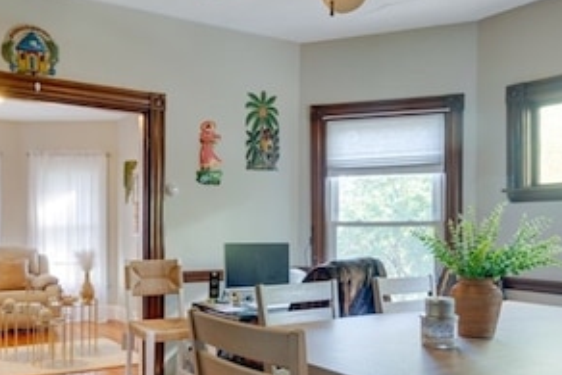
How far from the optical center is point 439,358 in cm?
166

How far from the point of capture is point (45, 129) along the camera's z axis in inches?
271

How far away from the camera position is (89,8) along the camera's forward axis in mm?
3479

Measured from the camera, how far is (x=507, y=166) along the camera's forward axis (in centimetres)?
410

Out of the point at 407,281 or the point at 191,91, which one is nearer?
the point at 407,281

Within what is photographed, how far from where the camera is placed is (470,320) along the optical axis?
1982mm

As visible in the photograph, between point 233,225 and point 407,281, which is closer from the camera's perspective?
point 407,281

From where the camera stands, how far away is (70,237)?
681 centimetres

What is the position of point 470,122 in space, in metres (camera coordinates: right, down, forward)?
(1.32, -0.47, 4.26)

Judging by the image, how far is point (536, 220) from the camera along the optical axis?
149 inches

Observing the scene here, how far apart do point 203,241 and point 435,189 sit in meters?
1.77

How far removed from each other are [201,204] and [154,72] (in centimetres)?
101

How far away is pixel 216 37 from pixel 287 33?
57 cm

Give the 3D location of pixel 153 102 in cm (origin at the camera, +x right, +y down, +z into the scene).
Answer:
(-90, -59, 374)

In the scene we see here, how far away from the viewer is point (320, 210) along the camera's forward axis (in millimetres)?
4504

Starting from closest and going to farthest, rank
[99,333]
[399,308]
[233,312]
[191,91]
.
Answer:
[399,308]
[233,312]
[191,91]
[99,333]

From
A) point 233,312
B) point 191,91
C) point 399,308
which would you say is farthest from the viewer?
point 191,91

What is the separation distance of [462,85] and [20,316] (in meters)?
4.48

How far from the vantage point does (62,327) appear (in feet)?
16.9

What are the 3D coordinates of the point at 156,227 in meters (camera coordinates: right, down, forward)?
(-0.89, 0.29, 3.77)

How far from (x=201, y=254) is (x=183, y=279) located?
25cm

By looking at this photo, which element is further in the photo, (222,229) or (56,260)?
(56,260)

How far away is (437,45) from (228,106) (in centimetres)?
161
